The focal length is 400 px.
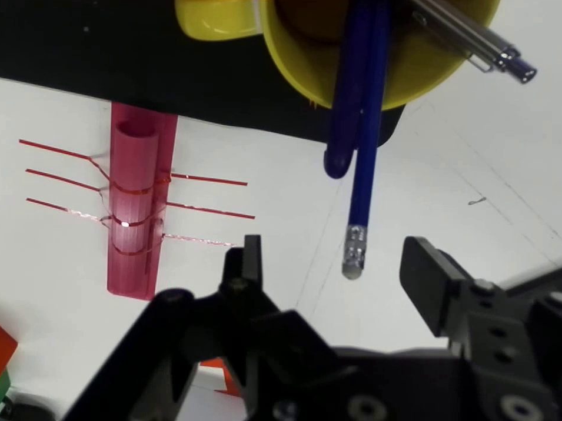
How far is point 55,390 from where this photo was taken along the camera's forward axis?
47.8 cm

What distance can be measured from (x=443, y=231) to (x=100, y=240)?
0.282m

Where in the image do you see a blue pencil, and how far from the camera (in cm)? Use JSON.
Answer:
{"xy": [368, 144], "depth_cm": 14.8}

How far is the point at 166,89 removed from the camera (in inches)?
9.90

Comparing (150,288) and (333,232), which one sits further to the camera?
(150,288)

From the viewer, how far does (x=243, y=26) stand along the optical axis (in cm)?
15.1

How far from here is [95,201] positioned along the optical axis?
0.309 m

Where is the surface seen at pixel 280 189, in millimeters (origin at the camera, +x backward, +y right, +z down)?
(-303, -1, -16)

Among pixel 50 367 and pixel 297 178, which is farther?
pixel 50 367

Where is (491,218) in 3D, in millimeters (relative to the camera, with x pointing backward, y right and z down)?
(-320, 160, 6)

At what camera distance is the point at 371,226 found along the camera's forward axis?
12.79 inches

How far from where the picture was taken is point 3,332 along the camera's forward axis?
0.405 metres

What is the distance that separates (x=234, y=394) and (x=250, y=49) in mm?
395

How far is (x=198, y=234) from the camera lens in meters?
0.329

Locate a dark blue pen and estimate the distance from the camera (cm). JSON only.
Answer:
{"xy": [344, 127], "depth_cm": 14.4}

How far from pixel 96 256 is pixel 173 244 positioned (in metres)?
0.072

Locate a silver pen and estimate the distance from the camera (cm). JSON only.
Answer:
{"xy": [472, 39], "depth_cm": 14.1}

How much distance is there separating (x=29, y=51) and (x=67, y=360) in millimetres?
347

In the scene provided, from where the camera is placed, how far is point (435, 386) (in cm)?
8.2

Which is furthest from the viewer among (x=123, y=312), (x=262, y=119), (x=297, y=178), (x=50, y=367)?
(x=50, y=367)
